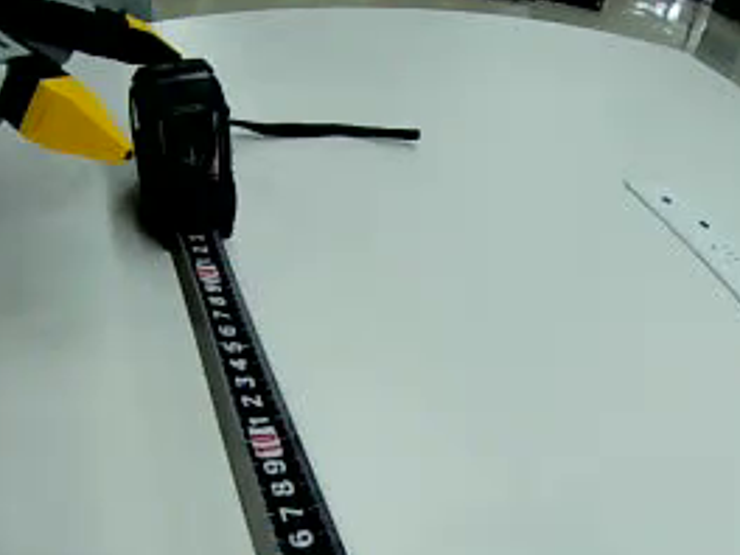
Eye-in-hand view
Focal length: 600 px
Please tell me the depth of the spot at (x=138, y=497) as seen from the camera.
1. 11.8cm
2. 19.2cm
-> 2. 19.2cm
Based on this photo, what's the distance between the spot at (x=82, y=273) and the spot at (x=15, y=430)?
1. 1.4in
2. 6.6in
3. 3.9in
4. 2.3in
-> 3. 3.9in
